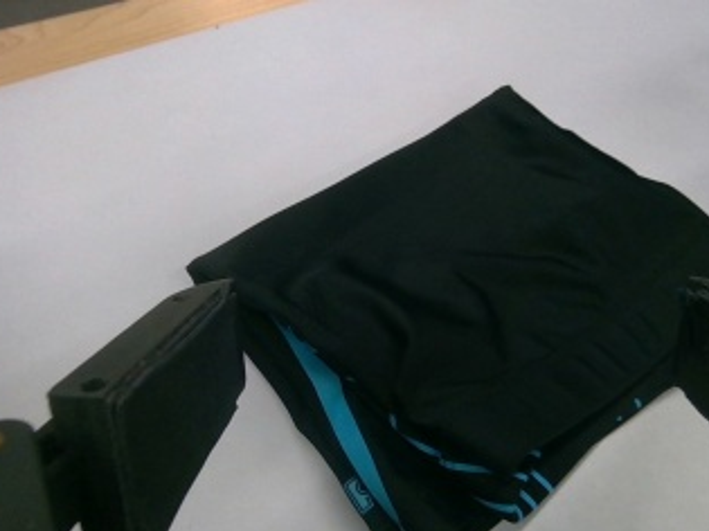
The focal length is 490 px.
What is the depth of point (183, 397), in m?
0.07
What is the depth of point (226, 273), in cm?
19.5
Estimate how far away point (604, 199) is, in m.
0.23
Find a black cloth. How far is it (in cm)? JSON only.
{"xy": [476, 275], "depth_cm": 20.6}
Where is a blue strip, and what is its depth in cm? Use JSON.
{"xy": [325, 381], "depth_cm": 17.7}
